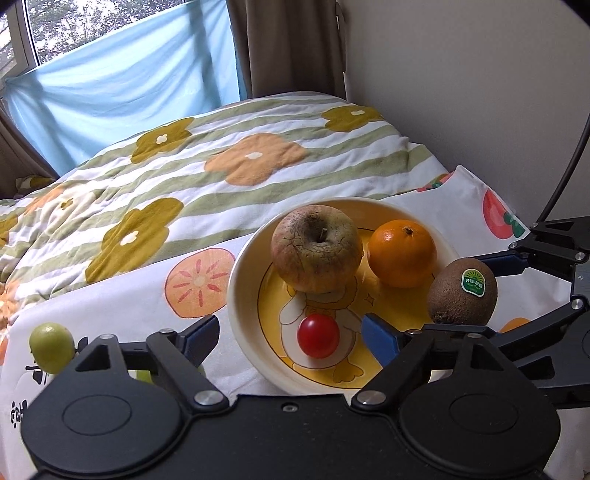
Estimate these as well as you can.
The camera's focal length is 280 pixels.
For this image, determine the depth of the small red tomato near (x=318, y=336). 0.188 metres.
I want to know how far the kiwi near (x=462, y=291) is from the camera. 0.146 metres.
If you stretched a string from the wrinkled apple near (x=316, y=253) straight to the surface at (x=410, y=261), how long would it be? 0.076 metres.
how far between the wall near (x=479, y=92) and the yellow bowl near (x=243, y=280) 0.840 metres.
